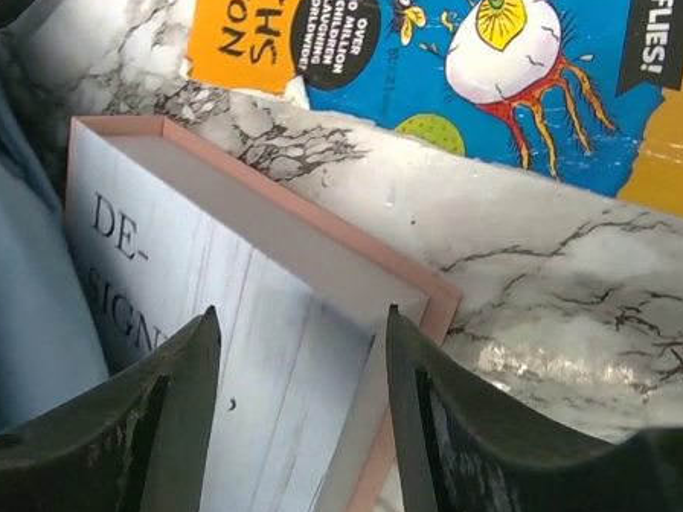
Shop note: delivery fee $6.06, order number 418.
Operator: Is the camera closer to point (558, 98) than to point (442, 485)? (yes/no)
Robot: No
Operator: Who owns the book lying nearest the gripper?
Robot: Can't tell from the photo.
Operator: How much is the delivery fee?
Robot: The delivery fee is $6.06.
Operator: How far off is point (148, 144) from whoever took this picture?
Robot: 9.0 inches
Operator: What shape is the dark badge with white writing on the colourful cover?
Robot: It is round.
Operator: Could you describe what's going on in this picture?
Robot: A gripper's two black fingers reach over a thick, box-like white book with pinkish edges, lying on a marbled white and grey surface. Behind it is a colourful cover with a cartoon eyeball on blue and orange. Some blue-grey material fills the left edge.
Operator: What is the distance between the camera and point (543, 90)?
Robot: 5.2 inches
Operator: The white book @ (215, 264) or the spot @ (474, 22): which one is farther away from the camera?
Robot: The white book
